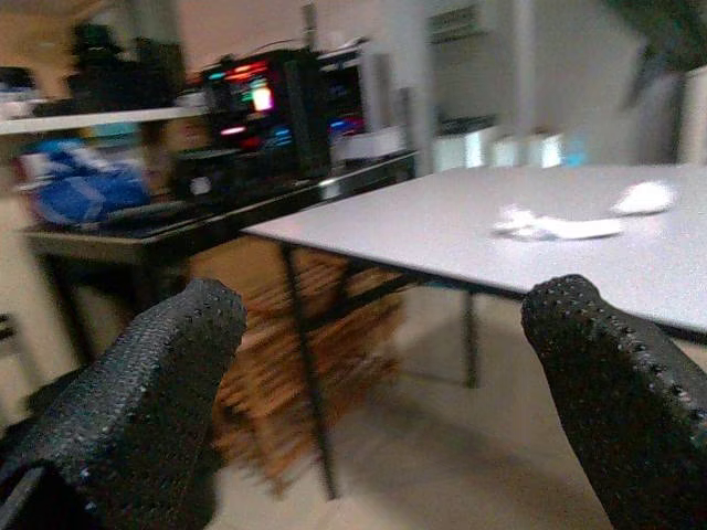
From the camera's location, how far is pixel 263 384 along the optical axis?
3.256ft

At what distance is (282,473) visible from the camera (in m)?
1.080

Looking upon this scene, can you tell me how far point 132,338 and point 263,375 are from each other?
96.2 cm

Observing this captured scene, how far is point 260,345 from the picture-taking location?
96.7cm

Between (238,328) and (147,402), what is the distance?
35mm

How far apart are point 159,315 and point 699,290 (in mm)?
451

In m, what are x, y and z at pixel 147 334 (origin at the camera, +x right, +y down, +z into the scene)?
(-0.034, 0.012, 0.073)

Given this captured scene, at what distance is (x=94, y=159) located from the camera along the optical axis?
1.168 m

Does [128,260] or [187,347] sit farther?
[128,260]

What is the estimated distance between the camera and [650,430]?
0.063m

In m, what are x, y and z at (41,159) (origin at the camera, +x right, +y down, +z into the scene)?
(-0.789, -0.252, 1.107)

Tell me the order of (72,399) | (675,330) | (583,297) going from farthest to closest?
1. (675,330)
2. (583,297)
3. (72,399)

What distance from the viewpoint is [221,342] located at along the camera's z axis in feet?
0.294

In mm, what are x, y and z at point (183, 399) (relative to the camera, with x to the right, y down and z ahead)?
(-29, 23, 74)

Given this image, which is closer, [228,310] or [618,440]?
[618,440]

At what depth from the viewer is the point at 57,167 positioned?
3.694ft

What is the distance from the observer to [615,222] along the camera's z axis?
1.802ft

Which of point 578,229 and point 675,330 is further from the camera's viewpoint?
point 578,229

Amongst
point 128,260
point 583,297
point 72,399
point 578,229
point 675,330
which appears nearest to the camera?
point 72,399

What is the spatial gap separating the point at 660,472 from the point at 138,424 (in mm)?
73

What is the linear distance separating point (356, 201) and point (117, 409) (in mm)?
925

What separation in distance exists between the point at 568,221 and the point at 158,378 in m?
0.633

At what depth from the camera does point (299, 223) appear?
0.874 metres
